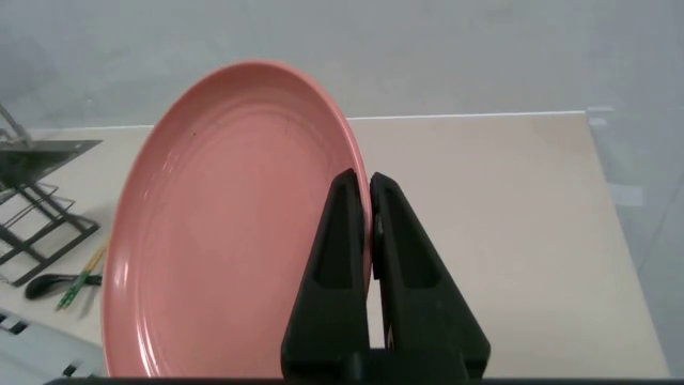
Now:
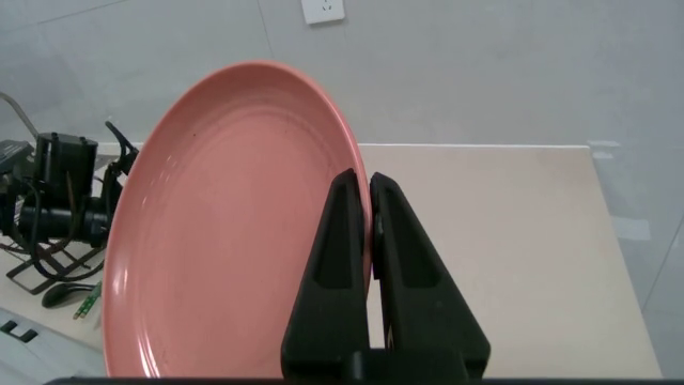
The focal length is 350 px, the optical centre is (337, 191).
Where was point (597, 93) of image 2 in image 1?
[593, 55]
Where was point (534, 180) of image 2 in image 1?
[528, 149]
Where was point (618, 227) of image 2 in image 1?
[613, 194]
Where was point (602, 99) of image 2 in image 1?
[598, 62]
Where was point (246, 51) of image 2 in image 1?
[224, 25]
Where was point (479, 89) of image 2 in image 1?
[469, 55]
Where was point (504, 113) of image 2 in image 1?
[497, 81]
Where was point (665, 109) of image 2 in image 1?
[663, 69]
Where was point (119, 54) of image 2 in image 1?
[91, 33]
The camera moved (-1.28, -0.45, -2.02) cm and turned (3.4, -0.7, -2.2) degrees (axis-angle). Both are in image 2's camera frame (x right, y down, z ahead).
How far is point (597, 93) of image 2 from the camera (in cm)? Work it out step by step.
Same point in image 1: (593, 55)
Lens distortion: small
With the camera's turn undone = (593, 55) rotated by (-3.4, 0.7, 2.2) degrees = (599, 87)
Parallax in y = 87 - 93 = -6 px, too small to triangulate
Estimated depth: about 55.8 cm
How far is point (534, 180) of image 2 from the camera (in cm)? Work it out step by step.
Same point in image 1: (528, 149)
Lens distortion: small
With the camera's turn undone = (528, 149) rotated by (-3.4, 0.7, 2.2) degrees = (534, 177)
Parallax in y = 177 - 180 = -3 px, too small to triangulate
Estimated depth: about 56.1 cm
